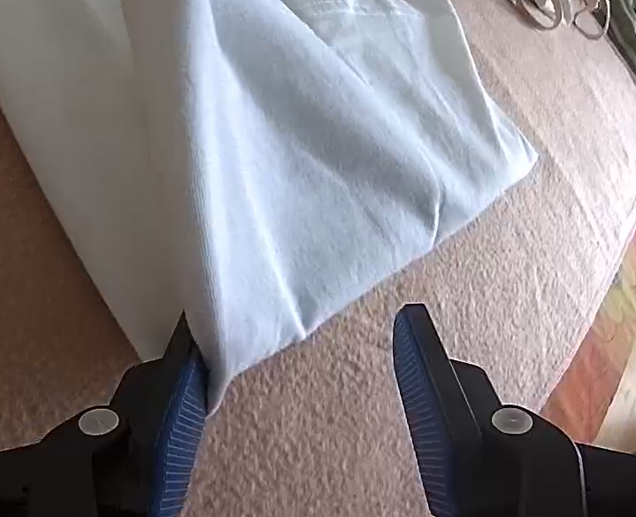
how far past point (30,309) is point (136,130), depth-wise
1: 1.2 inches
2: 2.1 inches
1
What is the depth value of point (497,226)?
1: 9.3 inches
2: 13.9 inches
1
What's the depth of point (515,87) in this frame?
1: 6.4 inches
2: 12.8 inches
2
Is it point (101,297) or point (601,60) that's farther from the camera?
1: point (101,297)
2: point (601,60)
2
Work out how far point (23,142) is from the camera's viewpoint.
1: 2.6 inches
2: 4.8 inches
2
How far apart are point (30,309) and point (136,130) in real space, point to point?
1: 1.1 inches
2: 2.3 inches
2
